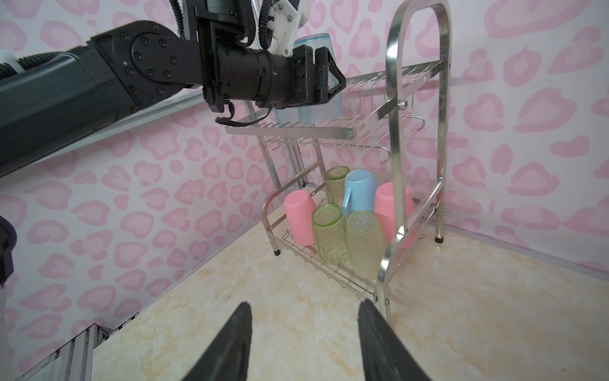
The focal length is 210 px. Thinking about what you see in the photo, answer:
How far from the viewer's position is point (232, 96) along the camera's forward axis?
0.249 metres

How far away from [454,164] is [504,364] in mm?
317

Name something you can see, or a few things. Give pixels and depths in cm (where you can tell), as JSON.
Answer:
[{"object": "light-blue mug", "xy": [359, 191], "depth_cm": 45.2}, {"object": "dish rack", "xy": [395, 98], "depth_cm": 22.3}, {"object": "upturned teal cup", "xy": [313, 43]}]

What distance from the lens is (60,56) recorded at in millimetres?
168

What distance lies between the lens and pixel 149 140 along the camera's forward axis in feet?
1.809

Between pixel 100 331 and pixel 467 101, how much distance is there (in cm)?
97.1

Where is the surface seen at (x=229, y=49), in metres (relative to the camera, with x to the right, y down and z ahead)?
(-0.079, -0.144, 0.231)

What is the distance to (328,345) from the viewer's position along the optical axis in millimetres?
363

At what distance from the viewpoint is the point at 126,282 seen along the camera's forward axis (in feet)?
1.896

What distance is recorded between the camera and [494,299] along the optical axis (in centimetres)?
34.9

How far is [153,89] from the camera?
0.653 ft

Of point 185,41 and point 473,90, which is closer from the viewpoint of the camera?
point 185,41

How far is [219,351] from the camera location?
6.6 cm

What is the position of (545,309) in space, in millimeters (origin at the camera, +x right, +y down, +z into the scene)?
(366, 166, 320)

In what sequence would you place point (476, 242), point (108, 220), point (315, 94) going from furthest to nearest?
1. point (108, 220)
2. point (476, 242)
3. point (315, 94)

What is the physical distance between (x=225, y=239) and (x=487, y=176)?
0.730 metres

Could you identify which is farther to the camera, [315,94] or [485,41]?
[485,41]

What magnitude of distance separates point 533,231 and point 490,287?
0.469 ft
